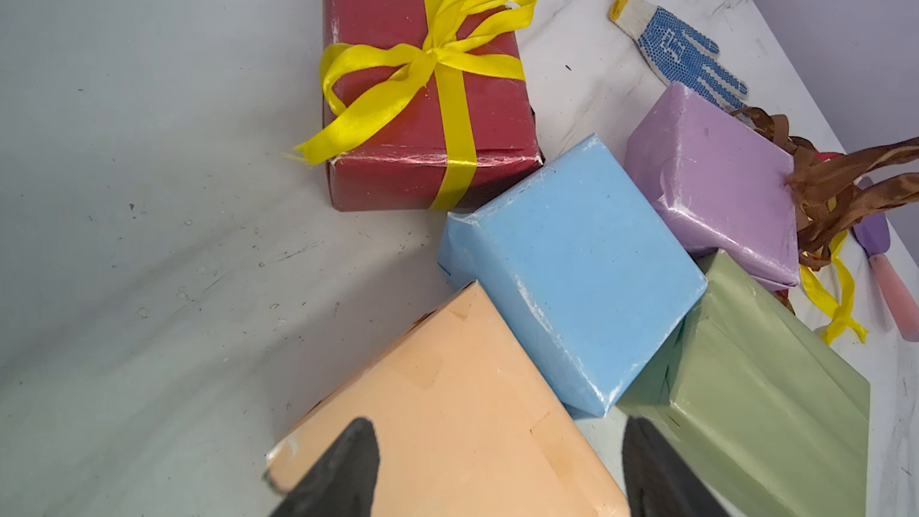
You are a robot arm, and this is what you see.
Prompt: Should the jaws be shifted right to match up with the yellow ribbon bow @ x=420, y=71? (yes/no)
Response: No

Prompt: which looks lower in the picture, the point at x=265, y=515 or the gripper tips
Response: In the picture, the point at x=265, y=515 appears lower than the gripper tips.

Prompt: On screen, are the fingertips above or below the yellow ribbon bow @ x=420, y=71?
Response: In the image, the fingertips are below the yellow ribbon bow @ x=420, y=71.

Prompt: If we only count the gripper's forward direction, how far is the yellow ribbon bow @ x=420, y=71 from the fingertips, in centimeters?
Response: Around 19.5 centimetres to go.

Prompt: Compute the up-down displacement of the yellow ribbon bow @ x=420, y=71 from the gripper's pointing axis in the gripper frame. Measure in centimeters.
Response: Should be 4.9 centimetres up.

